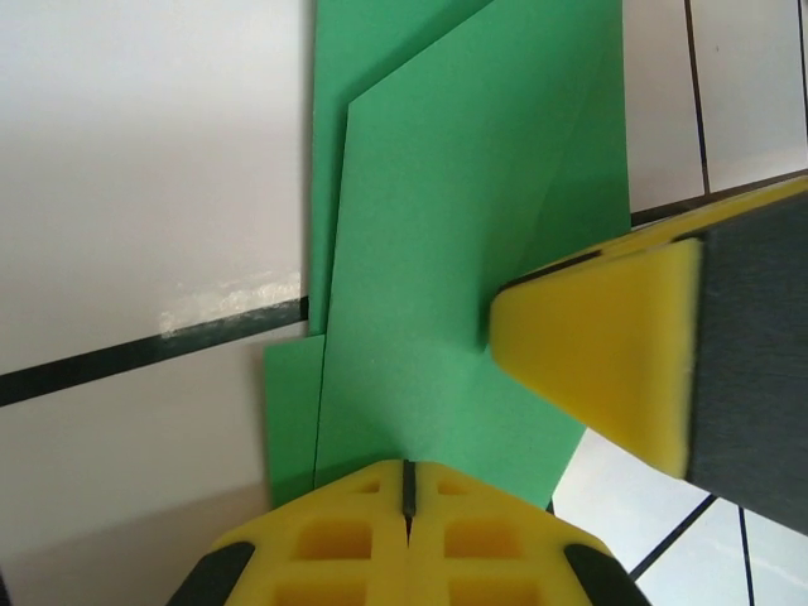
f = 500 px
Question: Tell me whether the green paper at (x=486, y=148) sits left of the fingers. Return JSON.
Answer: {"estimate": false}

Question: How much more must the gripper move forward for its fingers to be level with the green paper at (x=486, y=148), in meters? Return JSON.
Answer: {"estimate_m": 0.04}

